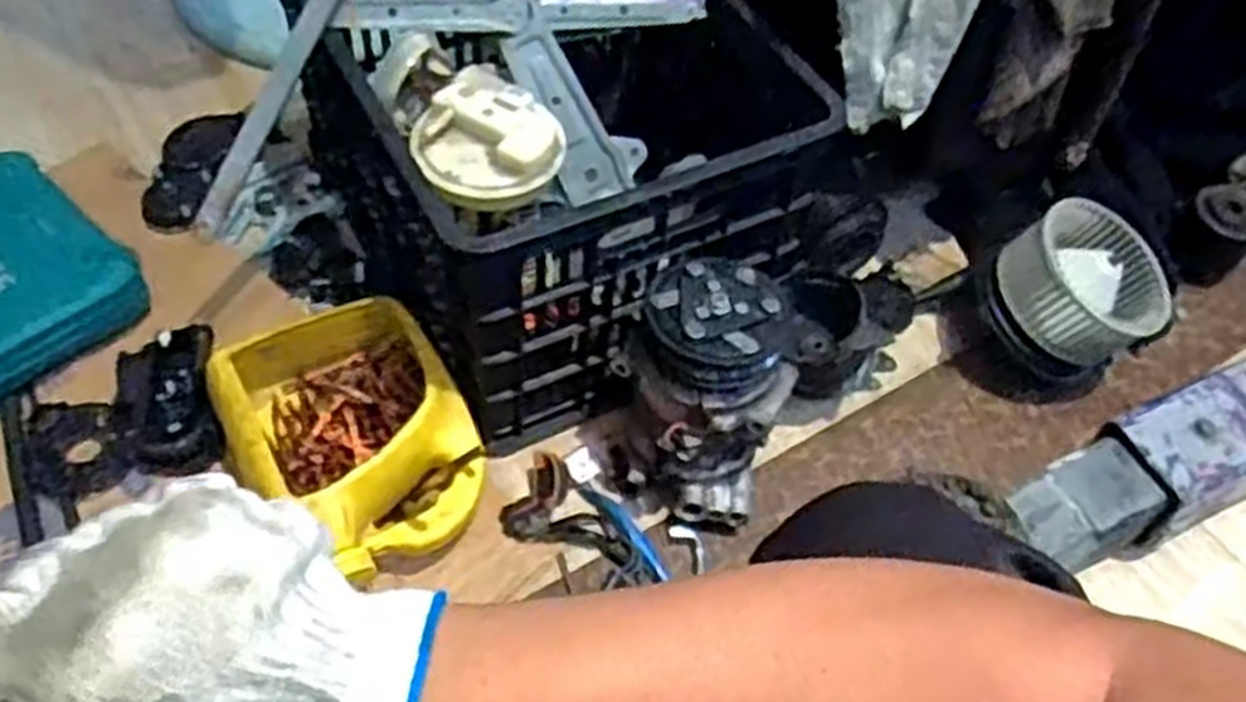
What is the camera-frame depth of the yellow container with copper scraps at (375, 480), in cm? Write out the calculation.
Opposite edges: (254, 336), (367, 584)
Real span across the line of sight ~ 22.4 cm
Span in the image = sqrt((367 - 254)**2 + (584 - 336)**2) = 273 px
Focal length ~ 1060 px
Depth = focal length * real span / span in the image = 1060 * 22.4 / 273 = 87.0 cm
